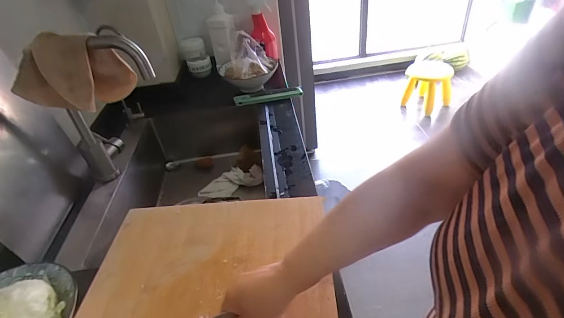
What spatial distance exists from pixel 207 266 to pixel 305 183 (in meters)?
0.272

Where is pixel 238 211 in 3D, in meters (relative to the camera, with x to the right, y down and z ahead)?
(-0.083, 0.100, 0.611)

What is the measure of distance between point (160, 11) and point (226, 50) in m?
0.235

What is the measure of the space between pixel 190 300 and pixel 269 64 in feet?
2.491

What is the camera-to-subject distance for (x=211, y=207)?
631 mm

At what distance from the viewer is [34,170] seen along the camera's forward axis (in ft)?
2.190

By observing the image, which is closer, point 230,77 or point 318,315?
point 318,315

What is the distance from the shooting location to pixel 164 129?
40.63 inches

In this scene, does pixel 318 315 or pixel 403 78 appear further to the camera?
pixel 403 78

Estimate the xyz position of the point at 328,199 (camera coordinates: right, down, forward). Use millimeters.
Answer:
(116, 100, 792)

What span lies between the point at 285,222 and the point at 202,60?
2.438 ft

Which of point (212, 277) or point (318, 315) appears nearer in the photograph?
point (318, 315)

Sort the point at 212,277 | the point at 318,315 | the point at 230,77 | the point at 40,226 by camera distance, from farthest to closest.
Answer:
the point at 230,77
the point at 40,226
the point at 212,277
the point at 318,315

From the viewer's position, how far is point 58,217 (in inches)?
25.05

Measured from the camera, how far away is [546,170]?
17.7 cm

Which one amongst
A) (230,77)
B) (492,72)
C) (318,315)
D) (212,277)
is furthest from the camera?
(492,72)

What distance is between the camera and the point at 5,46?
60.1cm

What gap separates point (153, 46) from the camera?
1.118 metres

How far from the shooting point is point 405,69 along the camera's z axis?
2365mm

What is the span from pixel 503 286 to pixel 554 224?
0.044 m

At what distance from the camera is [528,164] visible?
0.193 metres

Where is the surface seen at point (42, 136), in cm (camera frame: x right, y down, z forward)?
(-51.6, -4.8, 68.4)

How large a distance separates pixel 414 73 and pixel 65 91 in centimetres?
223.0
